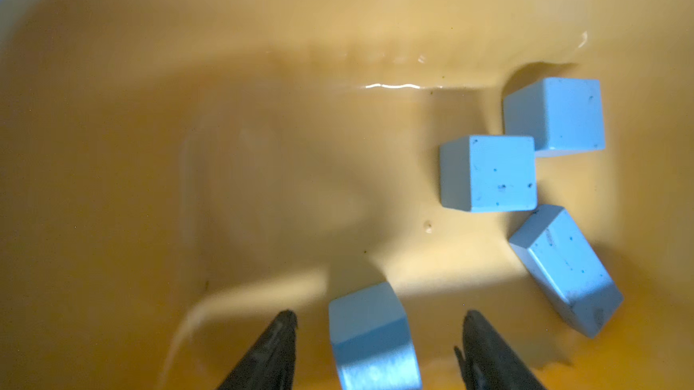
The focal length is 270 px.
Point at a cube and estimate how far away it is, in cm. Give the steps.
Pixel: (552, 248)
Opposite edges: (530, 216), (605, 322)
Span in pixels = sqrt((605 - 530)^2 + (322 - 216)^2) = 130 px
Real span ≈ 6.3 cm
Distance = focal length * real span / span in pixels = 270 * 6.3 / 130 = 13.1 cm
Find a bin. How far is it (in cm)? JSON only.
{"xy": [243, 75], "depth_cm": 11.5}
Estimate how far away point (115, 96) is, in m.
0.076
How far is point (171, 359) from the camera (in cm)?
10.1
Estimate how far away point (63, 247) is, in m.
0.068
